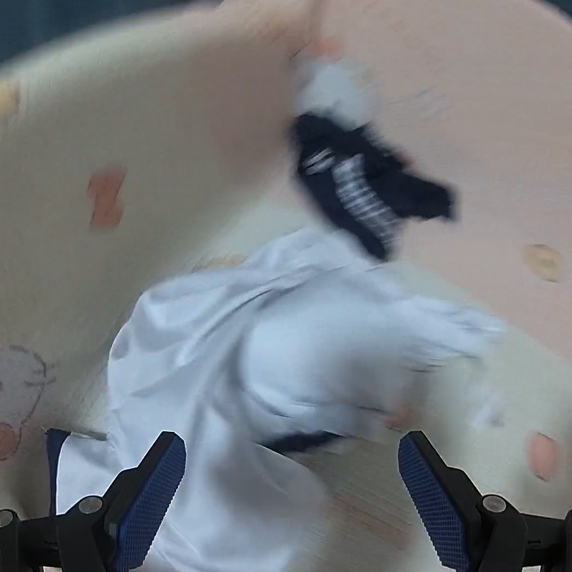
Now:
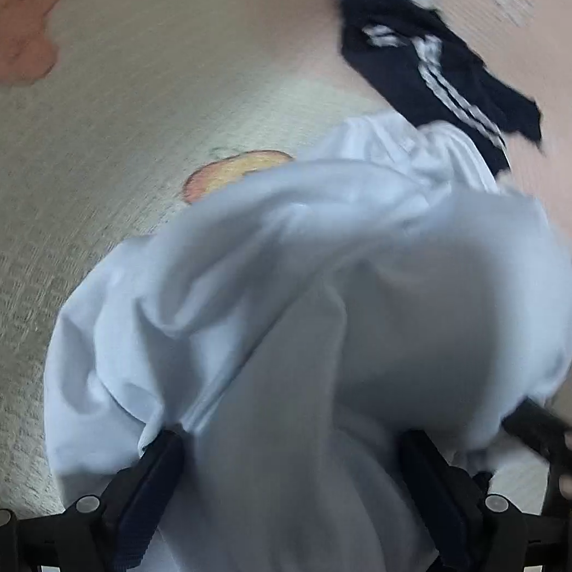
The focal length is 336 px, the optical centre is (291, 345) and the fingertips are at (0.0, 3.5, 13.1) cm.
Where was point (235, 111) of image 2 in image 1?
[217, 232]
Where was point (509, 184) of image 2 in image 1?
[393, 265]
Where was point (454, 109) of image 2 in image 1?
[357, 216]
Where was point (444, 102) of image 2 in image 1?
[350, 211]
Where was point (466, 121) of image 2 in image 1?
[363, 223]
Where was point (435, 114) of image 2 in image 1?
[343, 222]
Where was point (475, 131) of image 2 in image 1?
[366, 231]
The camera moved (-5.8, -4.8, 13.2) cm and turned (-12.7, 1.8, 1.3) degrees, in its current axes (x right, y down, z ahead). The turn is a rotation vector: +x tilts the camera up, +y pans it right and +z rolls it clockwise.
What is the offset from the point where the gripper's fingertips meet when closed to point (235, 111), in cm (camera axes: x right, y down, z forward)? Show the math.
In image 1: (217, 232)
Lens distortion: too large to triangulate
Depth by eye ~ 16.3 cm
Right of the camera ~ -3.4 cm
Down from the camera ~ -13.9 cm
Offset = (right, down, depth) - fingertips = (-3.4, -13.9, 16.3) - (0.0, 3.5, 13.1) = (-3.4, -17.4, 3.2) cm
Is that point where the fingertips would close? no
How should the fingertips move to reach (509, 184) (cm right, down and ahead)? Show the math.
In image 1: (393, 265)
Lens distortion: too large to triangulate
Depth by eye ~ 19.3 cm
Right of the camera ~ 16.5 cm
Down from the camera ~ -12.2 cm
Offset = (right, down, depth) - fingertips = (16.5, -12.2, 19.3) - (0.0, 3.5, 13.1) = (16.5, -15.7, 6.2) cm
Is that point where the fingertips would close? no
